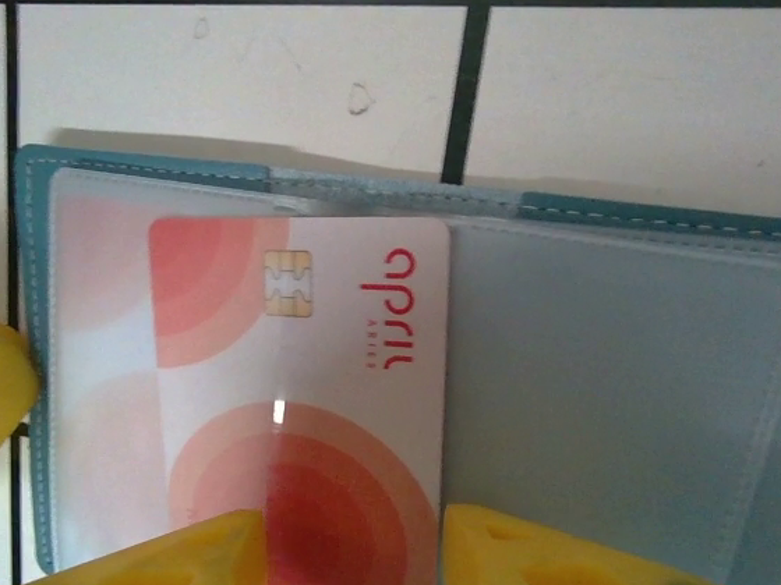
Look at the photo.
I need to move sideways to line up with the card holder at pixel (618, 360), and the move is 41mm to the right.
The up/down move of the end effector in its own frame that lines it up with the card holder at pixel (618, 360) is 31mm up.
